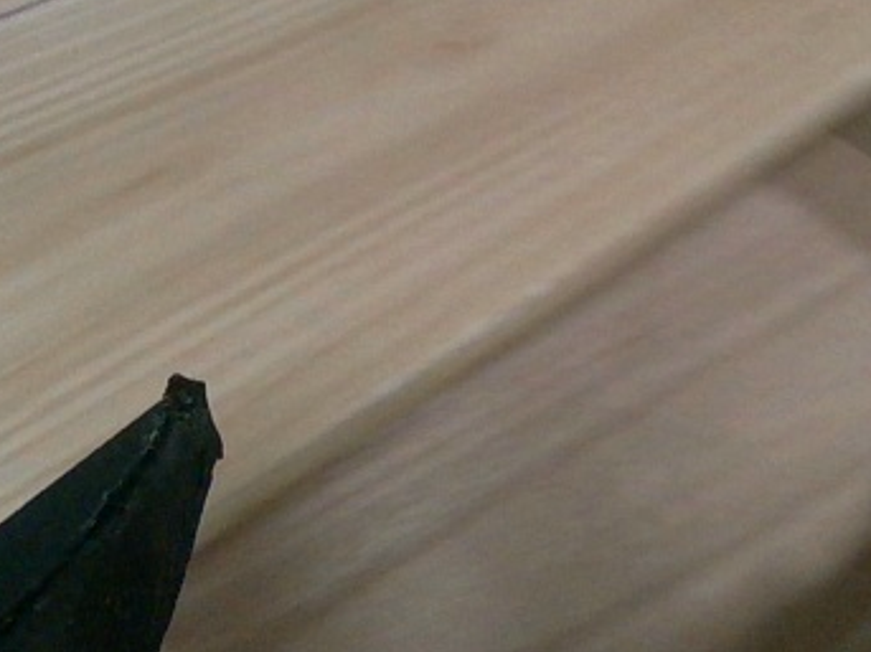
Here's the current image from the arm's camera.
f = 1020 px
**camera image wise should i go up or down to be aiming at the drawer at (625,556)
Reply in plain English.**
In the wrist camera image, pointing straight at the drawer at (625,556) requires the gripper to move down.

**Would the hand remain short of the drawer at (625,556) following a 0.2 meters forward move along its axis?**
No.

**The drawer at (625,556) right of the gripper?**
Yes.

